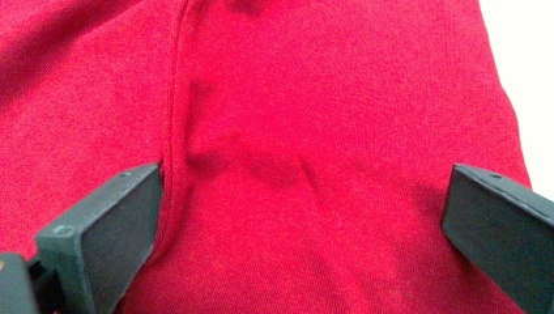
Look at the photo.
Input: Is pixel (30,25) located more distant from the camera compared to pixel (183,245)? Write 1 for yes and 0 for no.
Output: 1
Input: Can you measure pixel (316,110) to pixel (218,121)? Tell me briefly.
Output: The distance from pixel (316,110) to pixel (218,121) is 3.6 centimeters.
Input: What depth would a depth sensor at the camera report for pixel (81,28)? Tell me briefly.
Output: Measured from the camera, pixel (81,28) is 11.9 centimeters away.
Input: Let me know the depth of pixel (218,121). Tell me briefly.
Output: In camera coordinates, pixel (218,121) has a depth of 10.2 centimeters.
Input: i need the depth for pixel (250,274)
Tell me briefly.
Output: The image puts pixel (250,274) at a depth of 8.6 centimeters.
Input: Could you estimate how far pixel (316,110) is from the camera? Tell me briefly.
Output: The camera's distance to pixel (316,110) comes out to 10.3 centimeters.
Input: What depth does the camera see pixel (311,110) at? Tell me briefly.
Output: The camera sees pixel (311,110) at a depth of 10.4 centimeters.
